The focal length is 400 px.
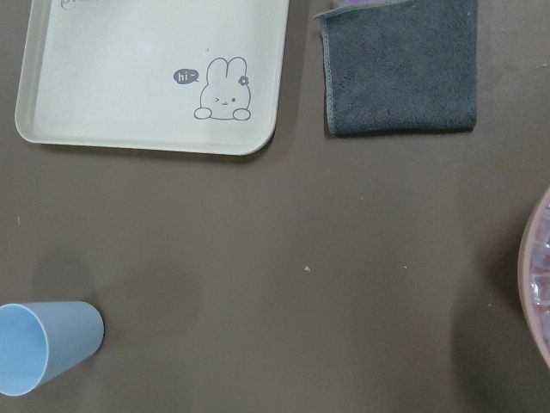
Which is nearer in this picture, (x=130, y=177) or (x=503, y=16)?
(x=503, y=16)

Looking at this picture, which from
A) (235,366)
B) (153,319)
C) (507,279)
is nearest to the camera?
(507,279)

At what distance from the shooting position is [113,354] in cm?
40.2

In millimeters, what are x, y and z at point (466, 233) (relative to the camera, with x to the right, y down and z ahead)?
(156, 23, 325)

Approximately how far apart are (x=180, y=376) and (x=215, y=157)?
21.3 centimetres

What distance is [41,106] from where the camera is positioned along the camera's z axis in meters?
0.452

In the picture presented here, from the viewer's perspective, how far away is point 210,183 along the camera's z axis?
0.390 metres

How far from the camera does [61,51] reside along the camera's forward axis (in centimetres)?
45.1

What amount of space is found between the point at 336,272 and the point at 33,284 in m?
0.332

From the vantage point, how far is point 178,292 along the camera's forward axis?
38.9 cm

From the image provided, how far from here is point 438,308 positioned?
326 millimetres

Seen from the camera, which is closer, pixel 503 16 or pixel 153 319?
pixel 503 16

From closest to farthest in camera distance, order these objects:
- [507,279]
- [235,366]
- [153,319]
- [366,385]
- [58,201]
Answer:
1. [507,279]
2. [366,385]
3. [235,366]
4. [153,319]
5. [58,201]

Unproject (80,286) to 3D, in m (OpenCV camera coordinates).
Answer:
(-0.207, 0.085, 0.420)

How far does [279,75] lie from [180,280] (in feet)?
0.720

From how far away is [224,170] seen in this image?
1.268ft

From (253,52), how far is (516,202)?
0.269m

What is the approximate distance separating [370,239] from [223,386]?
19.2cm

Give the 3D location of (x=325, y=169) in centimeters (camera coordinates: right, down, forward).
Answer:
(4.5, -3.2, 36.1)

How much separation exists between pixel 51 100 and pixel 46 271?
0.192 m

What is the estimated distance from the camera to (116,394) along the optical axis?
39.7 cm

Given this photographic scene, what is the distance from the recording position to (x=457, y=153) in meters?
0.332

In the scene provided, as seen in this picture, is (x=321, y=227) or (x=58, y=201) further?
(x=58, y=201)
